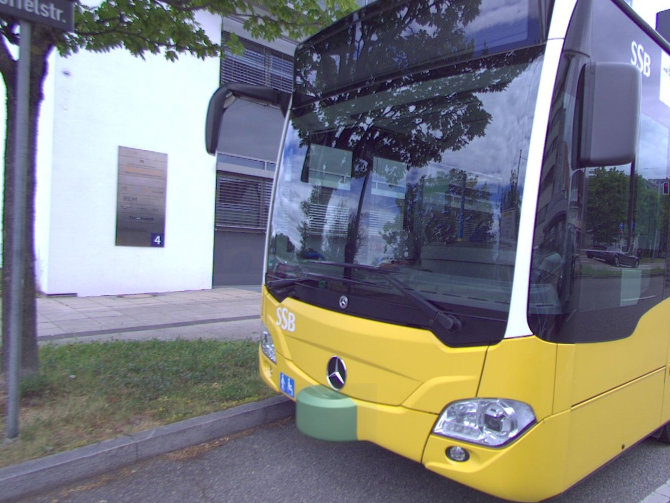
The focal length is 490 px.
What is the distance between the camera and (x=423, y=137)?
15.4ft

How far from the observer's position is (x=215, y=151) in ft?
12.8

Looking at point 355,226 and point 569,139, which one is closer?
point 569,139

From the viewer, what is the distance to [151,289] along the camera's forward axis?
1119 cm

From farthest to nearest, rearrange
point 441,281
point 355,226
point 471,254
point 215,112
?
point 471,254 → point 355,226 → point 215,112 → point 441,281

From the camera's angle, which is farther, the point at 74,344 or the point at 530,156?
the point at 74,344

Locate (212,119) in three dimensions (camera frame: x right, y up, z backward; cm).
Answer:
(-91, 96, -382)

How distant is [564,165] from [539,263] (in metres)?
0.46

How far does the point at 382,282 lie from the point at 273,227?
1.44 meters

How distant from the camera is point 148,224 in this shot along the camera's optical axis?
11109mm

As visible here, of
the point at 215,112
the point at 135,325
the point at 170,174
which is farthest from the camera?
the point at 170,174

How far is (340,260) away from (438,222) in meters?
0.67

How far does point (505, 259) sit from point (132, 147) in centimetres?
1011

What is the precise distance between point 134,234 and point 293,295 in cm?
838

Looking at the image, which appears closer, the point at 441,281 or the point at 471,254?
the point at 441,281

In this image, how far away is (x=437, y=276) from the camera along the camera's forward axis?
2648 millimetres

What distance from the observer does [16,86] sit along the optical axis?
13.5ft

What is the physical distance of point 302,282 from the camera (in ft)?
11.6

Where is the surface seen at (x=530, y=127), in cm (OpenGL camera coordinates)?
(91, 56, -222)

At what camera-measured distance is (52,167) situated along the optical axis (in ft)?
32.7

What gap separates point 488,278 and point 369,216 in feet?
7.86

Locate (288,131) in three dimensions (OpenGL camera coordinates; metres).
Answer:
(-0.37, 0.92, -3.99)

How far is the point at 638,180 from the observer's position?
2.67m
